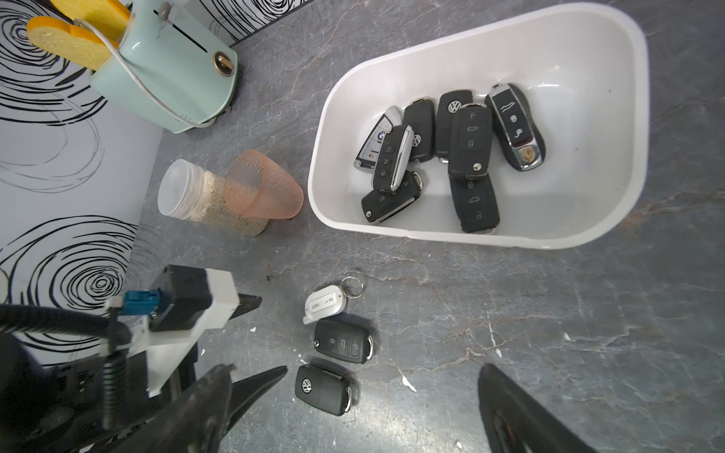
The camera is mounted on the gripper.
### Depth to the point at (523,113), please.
approximately 21.4 cm

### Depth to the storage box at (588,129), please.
approximately 20.5 cm

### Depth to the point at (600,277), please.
approximately 18.6 cm

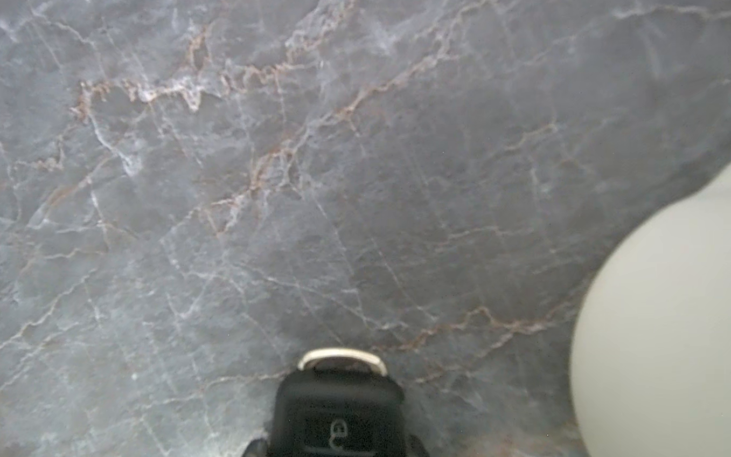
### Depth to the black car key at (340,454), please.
approximately 7.8 cm

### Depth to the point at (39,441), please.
approximately 9.9 cm

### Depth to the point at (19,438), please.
approximately 10.0 cm

